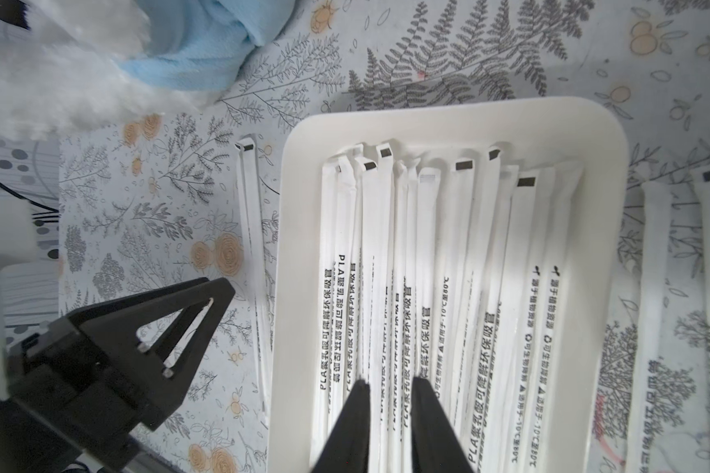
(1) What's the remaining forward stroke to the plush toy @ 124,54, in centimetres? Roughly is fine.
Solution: 11 cm
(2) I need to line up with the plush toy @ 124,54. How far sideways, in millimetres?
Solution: 149 mm to the left
